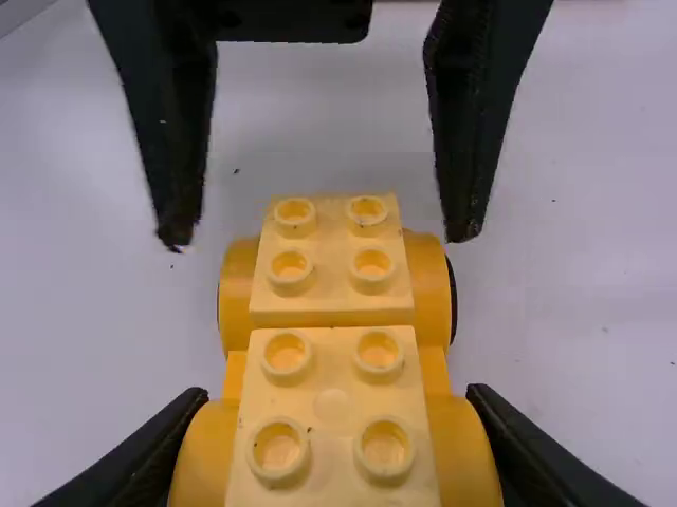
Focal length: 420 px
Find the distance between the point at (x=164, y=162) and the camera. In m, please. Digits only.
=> 0.088
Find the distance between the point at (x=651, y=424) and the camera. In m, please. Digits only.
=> 0.107
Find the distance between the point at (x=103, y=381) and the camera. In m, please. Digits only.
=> 0.118
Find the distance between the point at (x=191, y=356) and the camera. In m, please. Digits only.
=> 0.123
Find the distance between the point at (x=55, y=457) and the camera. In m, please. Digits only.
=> 0.104
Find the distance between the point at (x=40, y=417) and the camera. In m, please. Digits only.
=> 0.111
